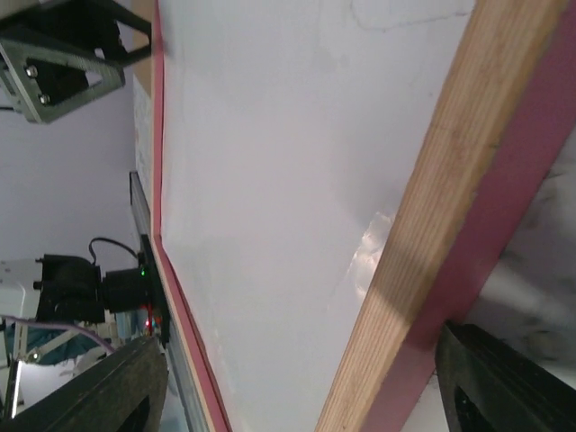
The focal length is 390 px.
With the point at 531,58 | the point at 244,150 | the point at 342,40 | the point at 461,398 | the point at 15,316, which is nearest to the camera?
the point at 531,58

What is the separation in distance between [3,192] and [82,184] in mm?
132

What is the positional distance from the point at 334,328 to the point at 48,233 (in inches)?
32.05

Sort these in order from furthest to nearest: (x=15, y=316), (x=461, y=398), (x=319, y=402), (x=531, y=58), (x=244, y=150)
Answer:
(x=15, y=316) → (x=244, y=150) → (x=319, y=402) → (x=461, y=398) → (x=531, y=58)

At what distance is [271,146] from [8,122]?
679 mm

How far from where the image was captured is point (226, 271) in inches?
10.78

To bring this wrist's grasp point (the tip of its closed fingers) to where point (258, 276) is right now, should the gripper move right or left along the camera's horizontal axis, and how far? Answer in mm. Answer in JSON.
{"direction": "left", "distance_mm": 20}

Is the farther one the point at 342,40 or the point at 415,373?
the point at 342,40

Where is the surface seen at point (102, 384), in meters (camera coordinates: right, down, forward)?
(-0.032, 0.029, 0.066)

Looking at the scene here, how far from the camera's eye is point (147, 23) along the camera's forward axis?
336 millimetres

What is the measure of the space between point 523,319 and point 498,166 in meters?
0.04

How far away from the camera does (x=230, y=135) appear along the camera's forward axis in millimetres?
241

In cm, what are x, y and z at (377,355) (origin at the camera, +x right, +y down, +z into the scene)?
(2.3, 3.6, 9.9)

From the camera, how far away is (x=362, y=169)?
12.9 centimetres

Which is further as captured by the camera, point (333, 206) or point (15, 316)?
point (15, 316)

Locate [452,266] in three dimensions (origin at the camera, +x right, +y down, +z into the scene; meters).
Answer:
(0.035, 0.011, 0.083)

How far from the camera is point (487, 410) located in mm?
73

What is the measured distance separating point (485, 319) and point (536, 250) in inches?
0.86

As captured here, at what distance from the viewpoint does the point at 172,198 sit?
1.420 feet

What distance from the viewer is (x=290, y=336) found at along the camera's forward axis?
19.0cm

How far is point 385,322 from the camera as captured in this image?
0.313ft

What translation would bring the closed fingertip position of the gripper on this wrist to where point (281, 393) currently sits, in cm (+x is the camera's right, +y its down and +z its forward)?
(-0.7, 6.1, 11.2)

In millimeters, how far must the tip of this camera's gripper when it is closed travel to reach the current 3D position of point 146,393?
36

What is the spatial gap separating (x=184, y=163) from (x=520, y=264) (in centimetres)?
32.3

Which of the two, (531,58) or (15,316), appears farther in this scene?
(15,316)

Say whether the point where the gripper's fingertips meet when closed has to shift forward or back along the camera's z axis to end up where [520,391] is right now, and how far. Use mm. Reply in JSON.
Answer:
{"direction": "back", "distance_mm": 33}

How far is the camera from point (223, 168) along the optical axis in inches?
10.19
